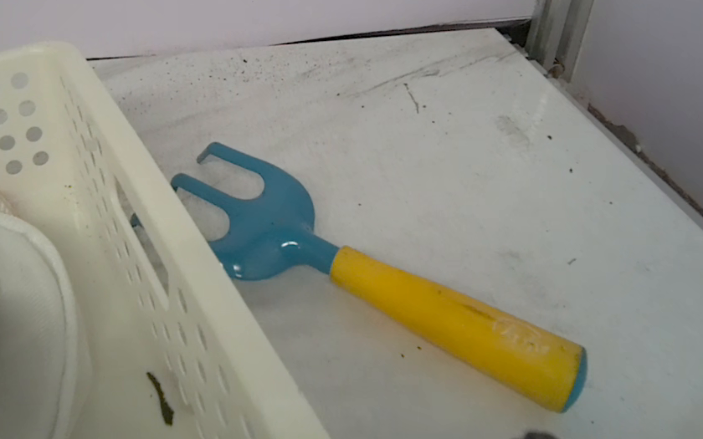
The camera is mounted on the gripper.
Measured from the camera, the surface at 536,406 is 9.7 in away.
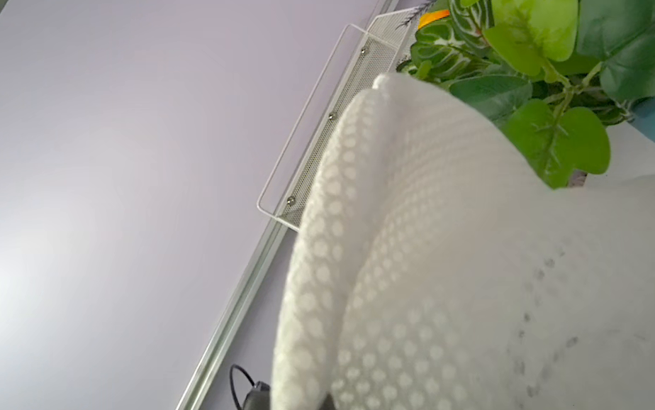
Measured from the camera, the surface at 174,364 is 28.5 in away.
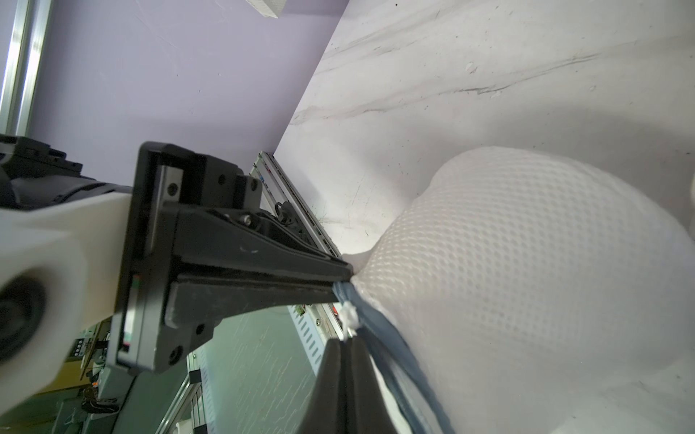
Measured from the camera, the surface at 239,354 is 20.6 in away.
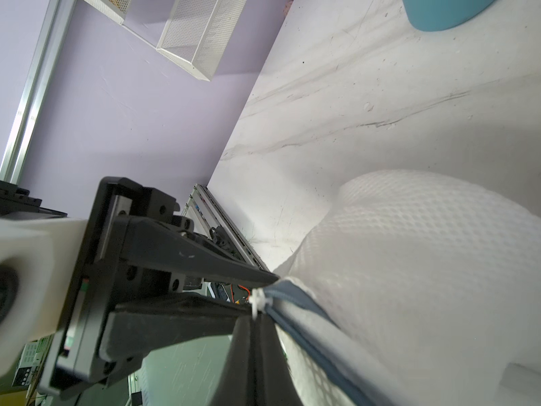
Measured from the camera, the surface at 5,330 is 2.6 in away.
